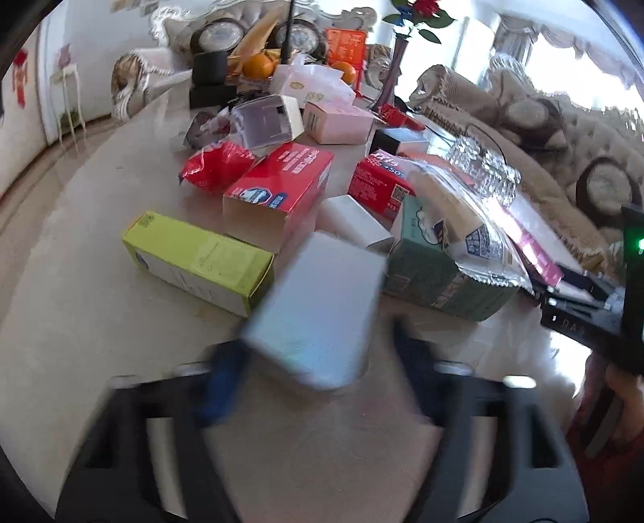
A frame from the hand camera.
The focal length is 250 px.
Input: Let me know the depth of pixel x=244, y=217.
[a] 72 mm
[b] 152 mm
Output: [b] 152 mm
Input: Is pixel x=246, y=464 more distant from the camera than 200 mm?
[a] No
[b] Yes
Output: [a] No
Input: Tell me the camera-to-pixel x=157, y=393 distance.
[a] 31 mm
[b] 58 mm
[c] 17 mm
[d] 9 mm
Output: [b] 58 mm
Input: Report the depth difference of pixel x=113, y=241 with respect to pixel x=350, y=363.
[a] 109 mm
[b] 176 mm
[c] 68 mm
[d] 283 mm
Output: [c] 68 mm
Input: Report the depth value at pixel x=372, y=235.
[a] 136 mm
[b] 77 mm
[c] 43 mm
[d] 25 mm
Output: [a] 136 mm
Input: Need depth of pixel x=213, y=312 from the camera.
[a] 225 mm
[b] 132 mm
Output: [b] 132 mm
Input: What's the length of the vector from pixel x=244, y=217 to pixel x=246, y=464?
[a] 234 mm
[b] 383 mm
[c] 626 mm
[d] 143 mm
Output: [d] 143 mm
